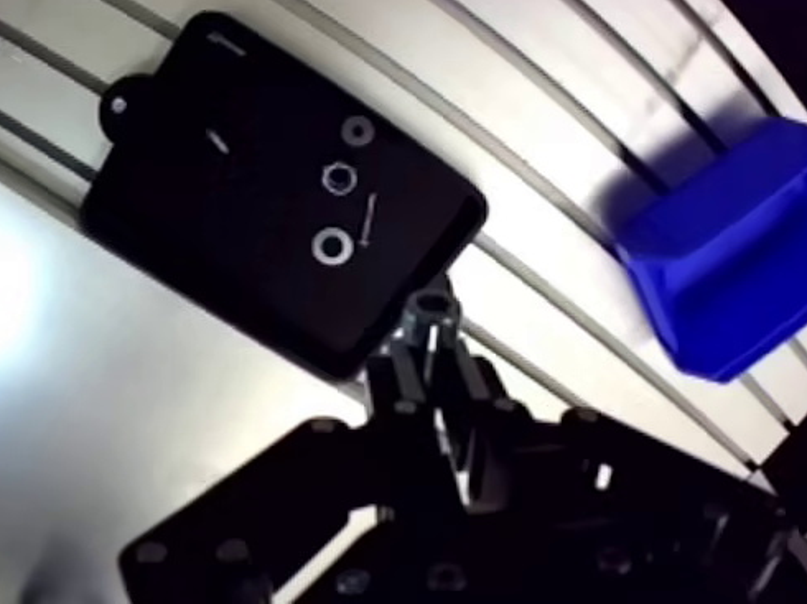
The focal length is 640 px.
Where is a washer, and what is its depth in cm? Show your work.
Pixel: (328, 242)
Edge pixels: (312, 246), (354, 246)
Size in the image = 354 - 312 = 42 px
Physical size: about 2.5 cm
Distance = focal length * physical size / size in the image = 640 * 2.5 / 42 = 38.1 cm
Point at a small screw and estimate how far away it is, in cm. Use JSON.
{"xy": [216, 140], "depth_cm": 34.3}
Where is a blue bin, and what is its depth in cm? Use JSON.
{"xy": [748, 249], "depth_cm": 36.6}
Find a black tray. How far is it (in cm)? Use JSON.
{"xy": [198, 208], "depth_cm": 36.3}
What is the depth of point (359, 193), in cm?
36.0
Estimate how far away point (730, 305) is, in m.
0.362
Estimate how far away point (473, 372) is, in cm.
15.4
